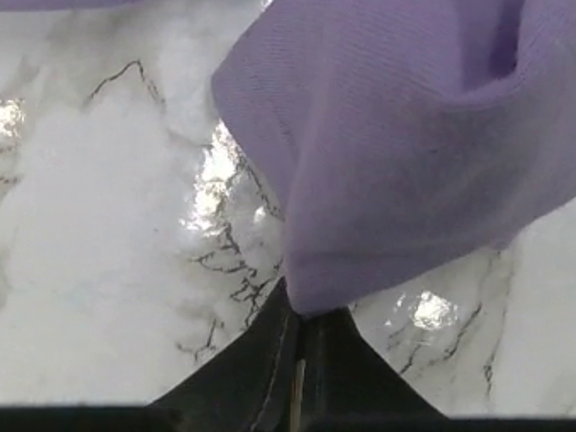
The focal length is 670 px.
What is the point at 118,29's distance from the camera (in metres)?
0.145

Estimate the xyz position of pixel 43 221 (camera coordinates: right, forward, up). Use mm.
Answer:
(-58, 163, -1)

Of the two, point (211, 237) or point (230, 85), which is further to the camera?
point (211, 237)

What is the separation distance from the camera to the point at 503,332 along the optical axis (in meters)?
0.157

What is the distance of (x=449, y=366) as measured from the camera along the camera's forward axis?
0.533ft

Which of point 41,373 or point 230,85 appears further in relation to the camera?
point 41,373

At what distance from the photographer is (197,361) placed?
0.171 metres

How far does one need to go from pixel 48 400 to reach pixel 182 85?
0.307 ft

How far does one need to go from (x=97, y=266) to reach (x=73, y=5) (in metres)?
0.065

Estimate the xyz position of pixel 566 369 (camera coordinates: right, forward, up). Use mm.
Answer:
(69, 159, -38)

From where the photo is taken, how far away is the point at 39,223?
16.3cm

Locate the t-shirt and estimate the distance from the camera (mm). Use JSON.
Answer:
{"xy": [556, 50], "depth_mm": 69}

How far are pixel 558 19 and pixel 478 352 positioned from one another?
10.8 centimetres

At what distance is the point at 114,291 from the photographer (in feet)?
0.549

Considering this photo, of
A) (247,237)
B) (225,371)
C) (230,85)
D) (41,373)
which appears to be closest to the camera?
(225,371)

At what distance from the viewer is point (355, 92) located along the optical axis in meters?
0.082

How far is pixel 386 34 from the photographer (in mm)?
79

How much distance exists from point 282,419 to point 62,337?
0.113 m
